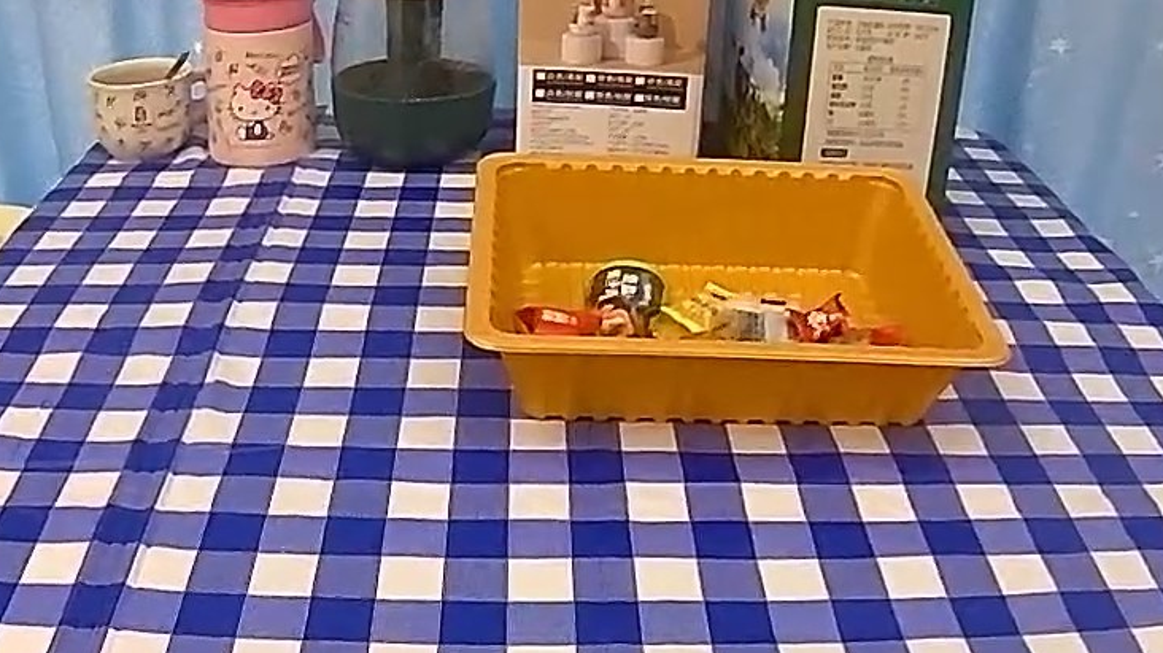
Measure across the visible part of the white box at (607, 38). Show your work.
Real span ≈ 13.1 cm
Endpoints: (520, 34), (706, 44)
Apparent span = sqrt((706 - 520)^2 + (44 - 34)^2) = 186 px
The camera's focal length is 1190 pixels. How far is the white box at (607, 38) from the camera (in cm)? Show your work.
Distance = focal length * real span / apparent span = 1190 * 13.1 / 186 = 83.8 cm
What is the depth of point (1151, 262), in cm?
112.6
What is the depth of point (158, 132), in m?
0.870
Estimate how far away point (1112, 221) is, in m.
1.115
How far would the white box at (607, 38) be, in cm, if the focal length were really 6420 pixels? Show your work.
Distance = focal length * real span / apparent span = 6420 * 13.1 / 186 = 452.2 cm
